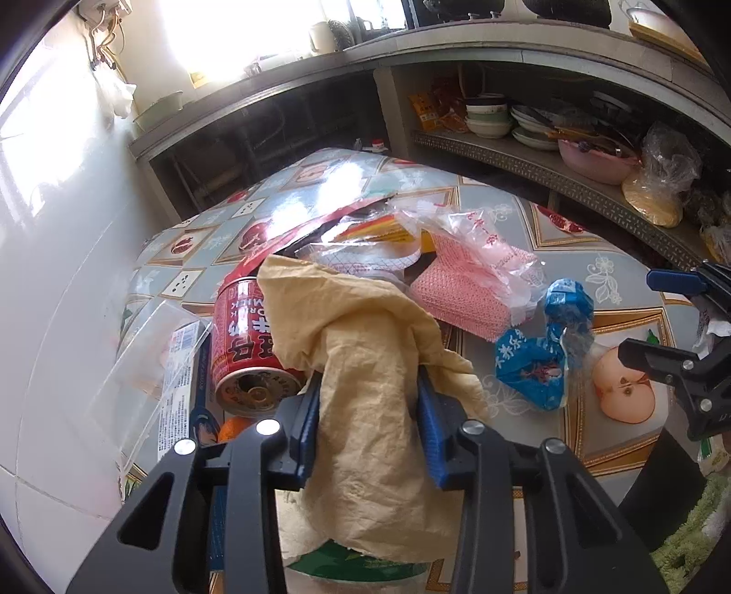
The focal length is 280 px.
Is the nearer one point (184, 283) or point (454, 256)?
point (454, 256)

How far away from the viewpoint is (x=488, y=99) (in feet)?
2.21

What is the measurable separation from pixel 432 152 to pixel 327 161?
731 mm

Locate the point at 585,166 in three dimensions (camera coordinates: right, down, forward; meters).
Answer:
(0.566, -0.365, 0.488)

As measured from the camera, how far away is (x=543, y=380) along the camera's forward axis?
0.455 feet

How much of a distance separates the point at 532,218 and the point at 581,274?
0.09m

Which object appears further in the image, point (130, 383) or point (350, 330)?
point (130, 383)

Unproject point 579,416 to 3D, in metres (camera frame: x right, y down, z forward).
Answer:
(0.141, 0.071, 0.135)

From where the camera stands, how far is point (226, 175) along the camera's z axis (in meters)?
1.29

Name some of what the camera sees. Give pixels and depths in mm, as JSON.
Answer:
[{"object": "crumpled tan paper", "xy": [366, 366], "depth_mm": 105}]

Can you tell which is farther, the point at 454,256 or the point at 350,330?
the point at 454,256

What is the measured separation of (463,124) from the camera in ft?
2.74

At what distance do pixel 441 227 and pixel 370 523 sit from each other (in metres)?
0.17

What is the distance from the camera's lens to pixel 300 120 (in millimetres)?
1160

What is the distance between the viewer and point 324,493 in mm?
82

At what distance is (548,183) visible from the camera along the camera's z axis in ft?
1.95

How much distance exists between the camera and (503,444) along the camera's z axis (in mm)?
68

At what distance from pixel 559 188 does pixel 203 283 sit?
829 mm
